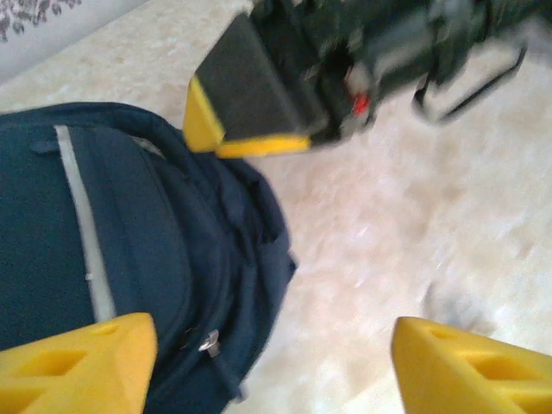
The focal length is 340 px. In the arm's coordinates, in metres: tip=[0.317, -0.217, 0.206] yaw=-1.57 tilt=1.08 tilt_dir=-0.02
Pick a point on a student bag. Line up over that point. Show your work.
Student bag: pixel (155, 241)
Going straight down, the gripper lands at: (263, 406)
Error right in the image ≈ -0.072 m
Error up in the image ≈ 0.081 m
Image right, in the arm's axes = (cos(yaw), sin(yaw)) = (cos(-1.57), sin(-1.57)) = (0.001, -1.000)
Image up, in the arm's axes = (-sin(yaw), cos(yaw)) = (1.000, 0.001)
Move = error right * image right + error up * image up = -0.072 * (0.001, -1.000) + 0.081 * (1.000, 0.001) = (0.081, 0.072) m
Target = tip + move = (0.317, -0.217) + (0.081, 0.072) = (0.398, -0.145) m
Distance to move = sqrt(0.081^2 + 0.072^2) = 0.108 m
Lined up to begin with (within 0.02 m)? 0.108 >= 0.02, so no
